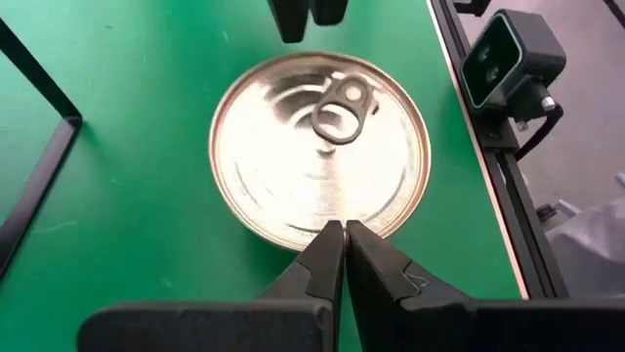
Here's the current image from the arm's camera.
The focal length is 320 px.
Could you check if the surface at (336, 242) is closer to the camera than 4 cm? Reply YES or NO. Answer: NO
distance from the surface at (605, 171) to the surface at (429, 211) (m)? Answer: 1.518
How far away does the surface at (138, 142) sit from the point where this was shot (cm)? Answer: 17.3
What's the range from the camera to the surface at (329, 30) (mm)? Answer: 235
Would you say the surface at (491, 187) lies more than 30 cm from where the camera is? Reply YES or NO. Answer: NO
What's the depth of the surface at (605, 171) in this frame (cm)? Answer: 122.9
